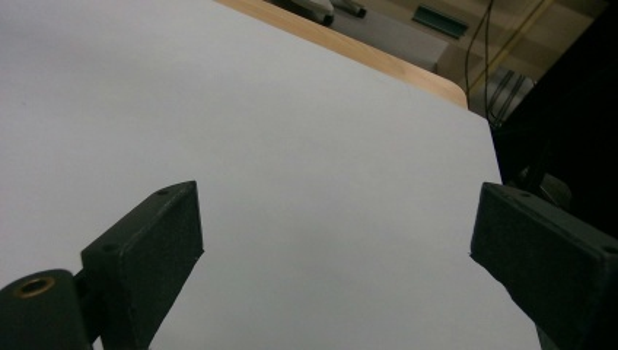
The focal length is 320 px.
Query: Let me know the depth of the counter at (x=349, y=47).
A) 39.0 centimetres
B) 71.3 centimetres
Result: A) 39.0 centimetres
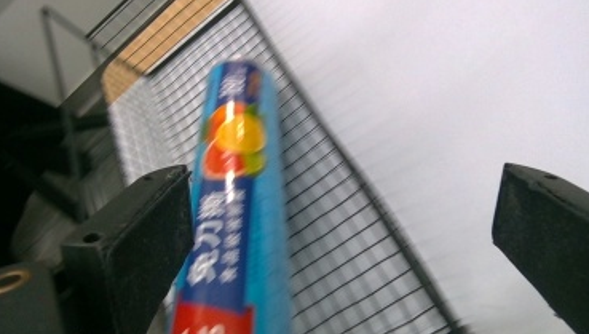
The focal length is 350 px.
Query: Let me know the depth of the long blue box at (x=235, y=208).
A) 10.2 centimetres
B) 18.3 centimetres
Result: B) 18.3 centimetres
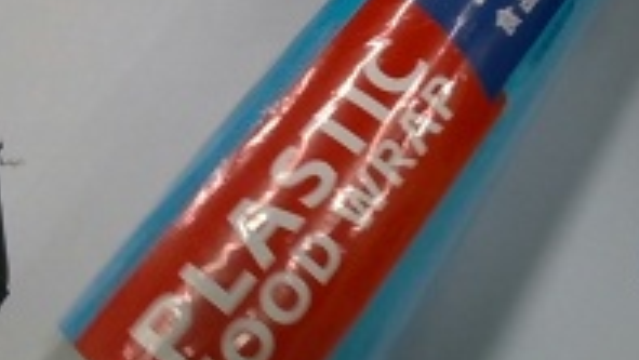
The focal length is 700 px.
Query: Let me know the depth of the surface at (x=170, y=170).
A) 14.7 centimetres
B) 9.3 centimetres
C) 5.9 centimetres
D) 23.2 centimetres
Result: D) 23.2 centimetres
